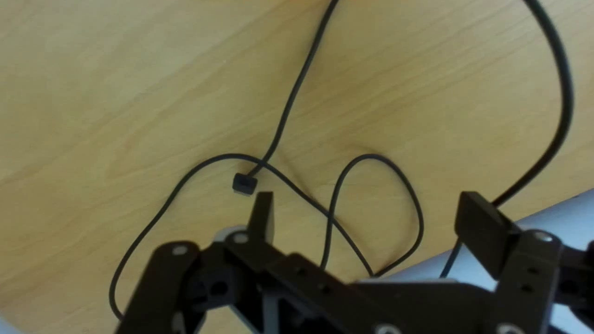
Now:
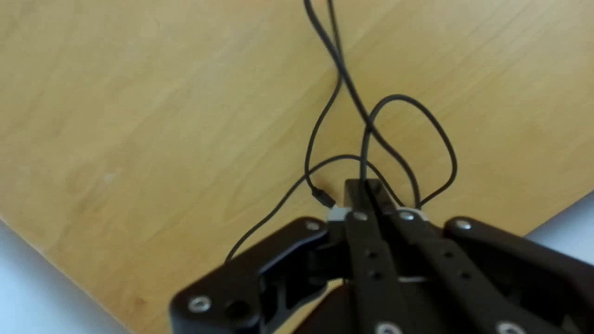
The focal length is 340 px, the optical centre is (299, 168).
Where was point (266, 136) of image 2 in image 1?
[179, 77]
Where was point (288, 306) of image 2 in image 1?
on the gripper
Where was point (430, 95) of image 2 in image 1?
[405, 70]
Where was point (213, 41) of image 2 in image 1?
out of view
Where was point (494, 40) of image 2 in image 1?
[499, 17]
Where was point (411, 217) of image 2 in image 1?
on the gripper
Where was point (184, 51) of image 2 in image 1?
out of view
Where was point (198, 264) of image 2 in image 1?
[67, 226]
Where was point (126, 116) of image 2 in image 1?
out of view
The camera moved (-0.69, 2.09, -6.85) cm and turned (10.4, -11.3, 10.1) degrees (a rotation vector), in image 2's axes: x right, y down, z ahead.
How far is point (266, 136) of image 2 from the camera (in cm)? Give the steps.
Same point in image 1: (179, 77)
Lens distortion: small
Corrected for the turn = (179, 77) rotated by (-10.4, 11.3, -10.1) degrees = (245, 158)
Parallax in y = 158 - 136 = 22 px
Pixels from centre = 158 - 168 = -10 px
Depth = (focal length * move down - pixels from centre * move ahead) / parallax = (340 * 2.09 - (-10) * (-6.85)) / 22 = (710.6 - 68.5) / 22 = 642.1 / 22 = 29.2 cm
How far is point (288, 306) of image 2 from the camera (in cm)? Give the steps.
Same point in image 1: it moves with the camera, so can't triangulate
Depth by eye ~ 11.3 cm
